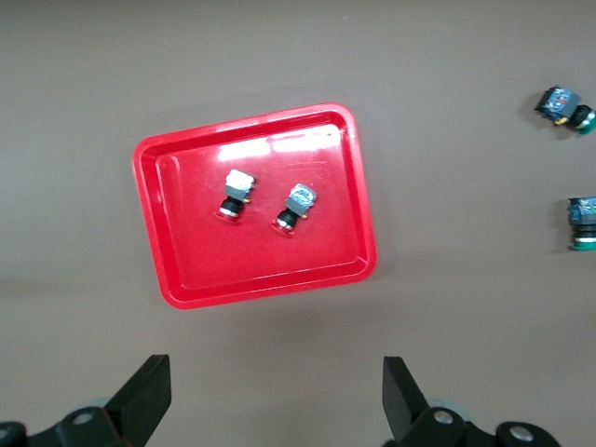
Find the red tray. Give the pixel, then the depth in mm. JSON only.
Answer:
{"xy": [196, 261], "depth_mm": 568}

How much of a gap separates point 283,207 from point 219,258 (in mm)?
129

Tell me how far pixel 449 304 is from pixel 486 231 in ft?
0.410

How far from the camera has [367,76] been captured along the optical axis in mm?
530

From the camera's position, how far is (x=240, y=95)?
54.0 cm

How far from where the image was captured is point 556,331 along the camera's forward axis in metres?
0.557

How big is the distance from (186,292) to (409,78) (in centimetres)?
46.9

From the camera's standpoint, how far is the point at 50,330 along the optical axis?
0.591m

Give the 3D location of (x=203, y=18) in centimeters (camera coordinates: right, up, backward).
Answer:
(-14.4, 31.0, -53.0)

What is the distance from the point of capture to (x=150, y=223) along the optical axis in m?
0.537

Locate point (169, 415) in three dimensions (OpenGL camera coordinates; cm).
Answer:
(-21.9, -31.5, -59.9)

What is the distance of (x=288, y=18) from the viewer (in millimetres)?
526

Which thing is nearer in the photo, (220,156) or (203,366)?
(220,156)

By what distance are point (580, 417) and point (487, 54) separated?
582mm

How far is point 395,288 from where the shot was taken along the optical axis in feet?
1.839

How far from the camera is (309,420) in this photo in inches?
23.19

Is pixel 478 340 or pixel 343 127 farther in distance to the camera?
pixel 478 340

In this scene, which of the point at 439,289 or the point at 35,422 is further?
the point at 35,422
